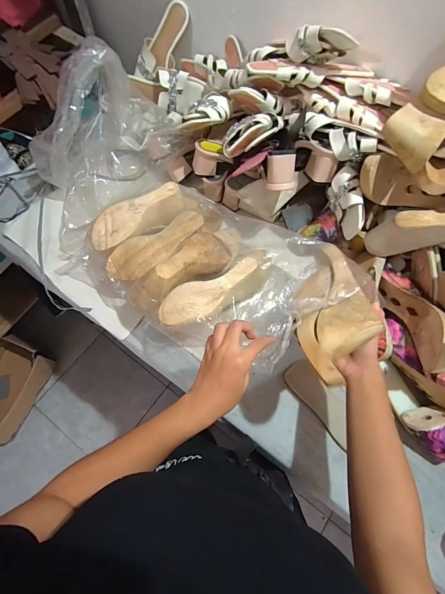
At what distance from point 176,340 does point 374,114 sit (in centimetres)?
56.9

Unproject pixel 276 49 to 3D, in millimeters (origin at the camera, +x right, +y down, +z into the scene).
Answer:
(108, -503, 637)

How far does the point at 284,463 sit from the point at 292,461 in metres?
0.016

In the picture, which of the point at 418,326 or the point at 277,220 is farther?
the point at 277,220

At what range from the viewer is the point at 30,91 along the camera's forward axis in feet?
2.699

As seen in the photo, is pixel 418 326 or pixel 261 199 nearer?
pixel 418 326

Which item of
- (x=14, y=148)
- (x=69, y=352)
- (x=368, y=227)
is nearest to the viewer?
(x=368, y=227)

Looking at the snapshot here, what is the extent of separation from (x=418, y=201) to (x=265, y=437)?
0.519m

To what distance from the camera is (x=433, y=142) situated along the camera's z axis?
1.455 ft

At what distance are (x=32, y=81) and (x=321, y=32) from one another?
2.429 ft

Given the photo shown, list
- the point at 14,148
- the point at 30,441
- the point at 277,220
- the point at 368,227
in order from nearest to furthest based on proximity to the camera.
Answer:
the point at 368,227, the point at 277,220, the point at 14,148, the point at 30,441

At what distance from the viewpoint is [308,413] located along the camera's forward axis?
56.0 centimetres

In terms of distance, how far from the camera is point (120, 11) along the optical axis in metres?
0.933

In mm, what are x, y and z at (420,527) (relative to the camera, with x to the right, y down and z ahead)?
(214, 249, 319)

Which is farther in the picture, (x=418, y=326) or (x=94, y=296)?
(x=94, y=296)

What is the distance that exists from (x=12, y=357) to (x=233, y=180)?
1308mm

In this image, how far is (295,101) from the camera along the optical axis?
70.2 cm

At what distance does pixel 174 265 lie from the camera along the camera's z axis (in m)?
0.513

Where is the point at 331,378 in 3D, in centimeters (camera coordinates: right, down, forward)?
(13.0, 9.8, 35.9)

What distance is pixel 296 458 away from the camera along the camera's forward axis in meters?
0.530

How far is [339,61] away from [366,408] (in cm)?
65.4

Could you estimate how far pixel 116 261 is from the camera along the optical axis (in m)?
0.556

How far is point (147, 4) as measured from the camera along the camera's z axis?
92.9 centimetres
